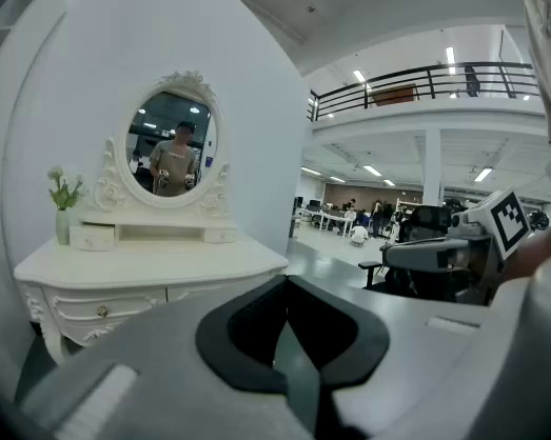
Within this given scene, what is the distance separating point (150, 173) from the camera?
2.207ft

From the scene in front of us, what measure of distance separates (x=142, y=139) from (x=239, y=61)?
755mm

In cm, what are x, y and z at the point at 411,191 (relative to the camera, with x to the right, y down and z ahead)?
(498.2, -93.7, 462.7)

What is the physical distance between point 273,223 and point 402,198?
5957 millimetres

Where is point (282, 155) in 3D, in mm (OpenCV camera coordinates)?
(53, -499, 1156)

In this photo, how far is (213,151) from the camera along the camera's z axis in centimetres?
84.1

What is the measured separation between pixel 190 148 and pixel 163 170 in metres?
0.180

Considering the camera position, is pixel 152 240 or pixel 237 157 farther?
pixel 237 157

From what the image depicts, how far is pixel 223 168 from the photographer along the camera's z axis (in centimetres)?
87.0

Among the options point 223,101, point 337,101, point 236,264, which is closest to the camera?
point 236,264

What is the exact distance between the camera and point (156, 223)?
636 mm

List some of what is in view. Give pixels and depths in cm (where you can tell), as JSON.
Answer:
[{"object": "drawer knob", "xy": [102, 310]}, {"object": "table", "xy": [151, 261], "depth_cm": 51.0}]

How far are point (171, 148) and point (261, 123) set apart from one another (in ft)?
1.960

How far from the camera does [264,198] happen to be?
3.756 ft

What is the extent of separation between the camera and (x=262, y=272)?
0.661 m

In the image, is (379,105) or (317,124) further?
(317,124)

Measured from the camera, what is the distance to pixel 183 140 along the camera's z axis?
73.1cm

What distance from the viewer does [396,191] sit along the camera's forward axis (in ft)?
16.096
